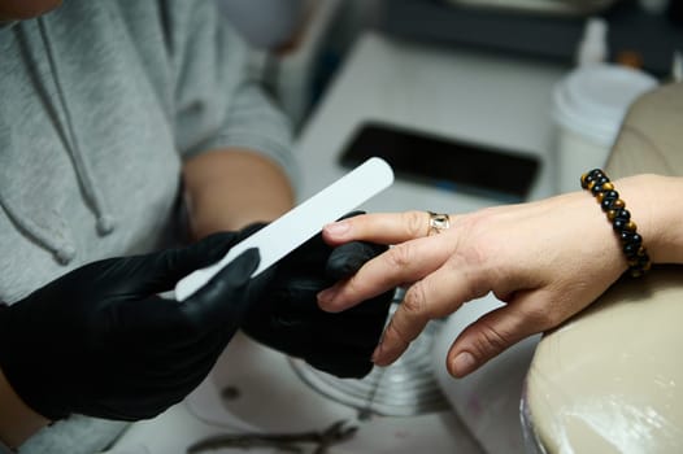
From where the picture was taken, the beaded bracelet at column 618, row 221 is about 51.4cm away.
Looking through the camera, pixel column 520, row 35 is about 97.1cm away.
The white nail file at column 300, row 222 lies at roughly 52.3cm from the camera.
The beaded bracelet at column 618, row 221 and the white nail file at column 300, row 222 are 16.7cm apart.
In this image, the depth of the white plastic container at column 592, row 116 is roughly 77.4cm.
